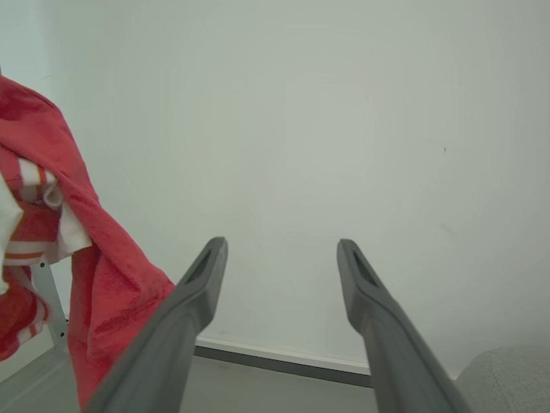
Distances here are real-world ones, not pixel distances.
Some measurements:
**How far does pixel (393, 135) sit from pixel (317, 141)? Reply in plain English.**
That's roughly 15.2 cm.

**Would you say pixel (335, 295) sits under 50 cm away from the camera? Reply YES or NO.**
NO

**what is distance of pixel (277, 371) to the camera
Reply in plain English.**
I'd say 74.5 cm.

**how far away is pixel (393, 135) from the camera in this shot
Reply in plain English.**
It's 55.1 cm away.

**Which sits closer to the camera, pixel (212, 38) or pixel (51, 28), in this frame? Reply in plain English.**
Going with pixel (212, 38).

